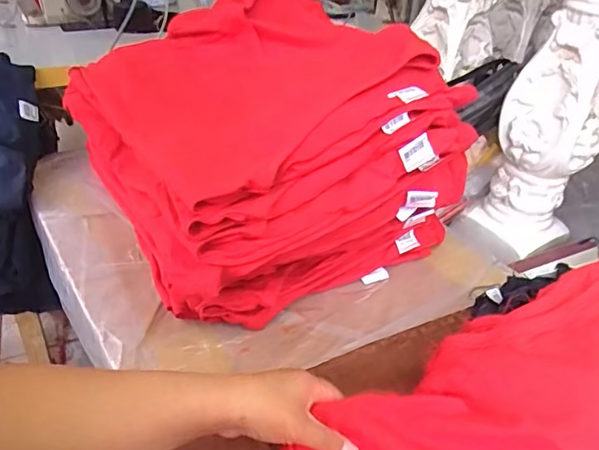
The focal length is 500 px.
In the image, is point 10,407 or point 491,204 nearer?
point 10,407

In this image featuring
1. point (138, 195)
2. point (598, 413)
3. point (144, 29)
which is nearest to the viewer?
point (598, 413)

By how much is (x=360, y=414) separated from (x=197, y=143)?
0.324 metres

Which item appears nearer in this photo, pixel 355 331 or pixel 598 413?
pixel 598 413

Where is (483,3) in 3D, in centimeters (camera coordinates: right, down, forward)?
(26.3, -31.8, 74.3)

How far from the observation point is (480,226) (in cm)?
77.9

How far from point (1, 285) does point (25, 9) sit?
645 millimetres

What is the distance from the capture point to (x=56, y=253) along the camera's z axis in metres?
0.618

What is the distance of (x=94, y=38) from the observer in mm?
1056

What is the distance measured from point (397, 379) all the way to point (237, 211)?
234mm

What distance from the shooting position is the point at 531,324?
0.434 metres

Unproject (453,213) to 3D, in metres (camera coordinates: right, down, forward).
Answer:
(0.235, -0.018, 0.787)

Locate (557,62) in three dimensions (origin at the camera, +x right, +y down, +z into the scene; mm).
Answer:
(319, -201, 648)

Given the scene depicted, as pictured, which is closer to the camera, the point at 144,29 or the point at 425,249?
the point at 425,249

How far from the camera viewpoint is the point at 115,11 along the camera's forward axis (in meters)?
1.060

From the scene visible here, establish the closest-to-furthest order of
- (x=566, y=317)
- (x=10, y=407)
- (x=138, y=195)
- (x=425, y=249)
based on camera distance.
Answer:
(x=10, y=407) < (x=566, y=317) < (x=138, y=195) < (x=425, y=249)

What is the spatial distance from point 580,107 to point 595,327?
32.7 cm

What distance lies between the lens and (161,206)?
0.513 meters

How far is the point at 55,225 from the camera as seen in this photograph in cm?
67.0

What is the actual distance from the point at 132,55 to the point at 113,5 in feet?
1.398

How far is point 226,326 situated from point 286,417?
184 mm

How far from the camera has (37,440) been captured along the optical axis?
0.302 metres

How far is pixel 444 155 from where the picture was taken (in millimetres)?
568
